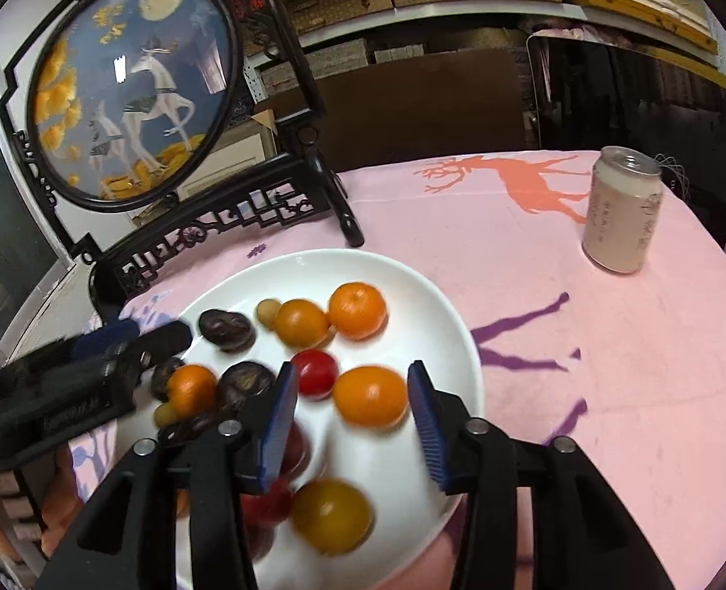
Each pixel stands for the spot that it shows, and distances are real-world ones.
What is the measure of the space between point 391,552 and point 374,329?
13.4cm

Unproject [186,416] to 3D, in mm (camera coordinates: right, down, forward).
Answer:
(-111, 77, 157)

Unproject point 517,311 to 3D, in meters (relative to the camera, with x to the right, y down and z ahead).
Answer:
(0.107, 0.012, 0.191)

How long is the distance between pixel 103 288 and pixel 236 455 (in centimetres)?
42.6

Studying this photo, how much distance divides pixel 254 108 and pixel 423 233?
38.80 inches

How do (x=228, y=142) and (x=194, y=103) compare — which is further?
(x=228, y=142)

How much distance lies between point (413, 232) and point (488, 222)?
76mm

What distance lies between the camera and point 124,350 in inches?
4.14

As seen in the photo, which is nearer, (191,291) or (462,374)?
(462,374)

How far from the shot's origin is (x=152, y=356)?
122 millimetres

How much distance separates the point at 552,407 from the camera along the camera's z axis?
13.8cm

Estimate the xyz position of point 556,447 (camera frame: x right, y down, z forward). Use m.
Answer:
(0.056, 0.044, 0.066)

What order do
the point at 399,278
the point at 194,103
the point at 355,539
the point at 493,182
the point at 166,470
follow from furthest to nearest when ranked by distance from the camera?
the point at 493,182 → the point at 194,103 → the point at 399,278 → the point at 355,539 → the point at 166,470

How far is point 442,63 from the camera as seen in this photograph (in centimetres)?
68.7

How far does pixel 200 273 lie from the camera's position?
1.141 feet

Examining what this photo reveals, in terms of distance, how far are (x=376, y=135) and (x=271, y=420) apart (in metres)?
0.99

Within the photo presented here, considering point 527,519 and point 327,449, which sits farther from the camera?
point 327,449

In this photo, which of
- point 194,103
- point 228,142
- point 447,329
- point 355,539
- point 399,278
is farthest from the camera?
point 228,142

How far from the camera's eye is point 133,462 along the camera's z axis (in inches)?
2.11

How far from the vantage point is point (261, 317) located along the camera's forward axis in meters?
0.23

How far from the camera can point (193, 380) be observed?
168 mm

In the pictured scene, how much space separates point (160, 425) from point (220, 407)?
5.7 cm

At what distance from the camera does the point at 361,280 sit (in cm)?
22.5
